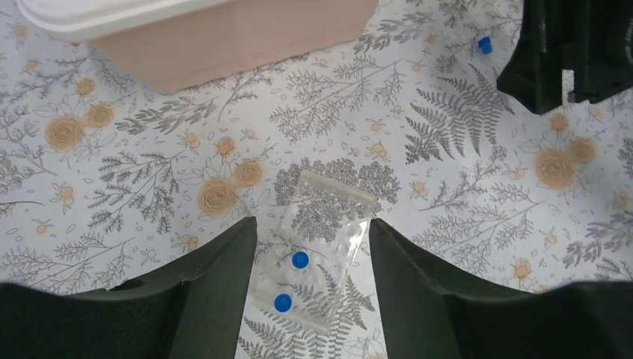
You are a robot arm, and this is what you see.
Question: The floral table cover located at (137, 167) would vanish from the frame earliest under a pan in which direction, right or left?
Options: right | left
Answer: right

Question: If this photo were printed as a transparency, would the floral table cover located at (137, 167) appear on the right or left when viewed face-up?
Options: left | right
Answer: left

